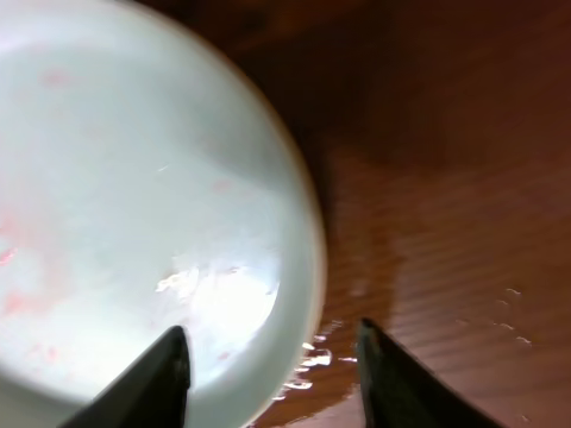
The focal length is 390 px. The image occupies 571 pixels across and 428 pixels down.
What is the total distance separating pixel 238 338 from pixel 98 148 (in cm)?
9.4

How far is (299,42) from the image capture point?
0.135 meters

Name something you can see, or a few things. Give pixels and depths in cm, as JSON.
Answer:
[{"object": "pale mint plate", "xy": [88, 214], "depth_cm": 15.0}]

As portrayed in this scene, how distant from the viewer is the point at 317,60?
136mm

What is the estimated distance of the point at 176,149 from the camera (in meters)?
0.139

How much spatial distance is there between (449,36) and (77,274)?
0.168 meters

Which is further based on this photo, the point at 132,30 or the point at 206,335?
the point at 206,335

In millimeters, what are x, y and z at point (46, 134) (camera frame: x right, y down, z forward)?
(-91, -30, 141)

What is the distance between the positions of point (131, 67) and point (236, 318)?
10.3 centimetres

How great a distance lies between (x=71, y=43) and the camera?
127mm

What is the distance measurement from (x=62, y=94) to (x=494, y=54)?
5.95 inches

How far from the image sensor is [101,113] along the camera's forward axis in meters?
0.137

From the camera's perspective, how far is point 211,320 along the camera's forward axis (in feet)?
0.522

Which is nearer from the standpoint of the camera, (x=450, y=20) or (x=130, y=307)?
(x=450, y=20)

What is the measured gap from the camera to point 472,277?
152 mm

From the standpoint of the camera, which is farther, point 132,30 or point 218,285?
point 218,285

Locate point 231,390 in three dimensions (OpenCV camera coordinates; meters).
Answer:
(-0.023, 0.076, 0.164)

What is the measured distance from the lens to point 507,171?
0.141m
